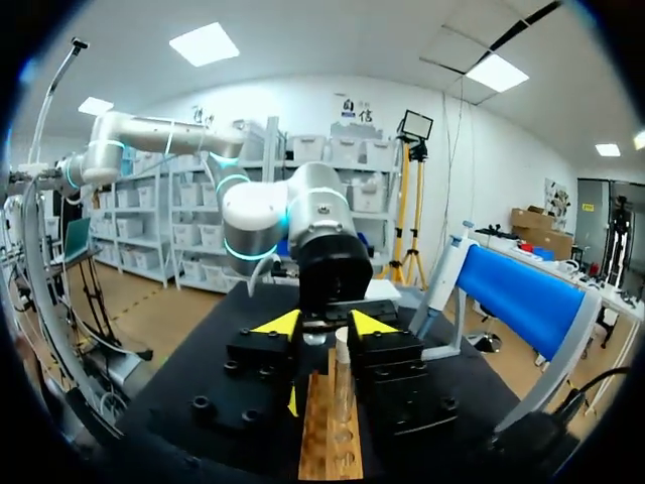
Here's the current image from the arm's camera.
Which one's nearer, the spot at (409, 246) or the spot at (442, 374)? spot at (442, 374)
How far is the spot at (448, 185) from me, looking through this camera? I need it in meters. Roughly is fine. Number only. 2.3
I'm checking: the spot at (340, 243) further than 0.1 m from the camera? (Y/N) Y
What's the camera depth reading for the spot at (162, 328)? I need it in meters. Roughly is fine. Number only. 1.3
At what distance from the camera does the spot at (336, 71) appear? I need it in meters. Roughly is fine. Number only. 2.0
What depth would a depth sensor at the camera report for the spot at (440, 133)? I need it in meters. Roughly is fine. Number only. 2.2
Please give distance of the spot at (448, 185) from the spot at (340, 243). I need it in meters. Roughly is fine. Number only. 2.7
Can you estimate how far the spot at (442, 374) is from the spot at (336, 71)? I need it in meters. Roughly is fine. Number only. 2.8
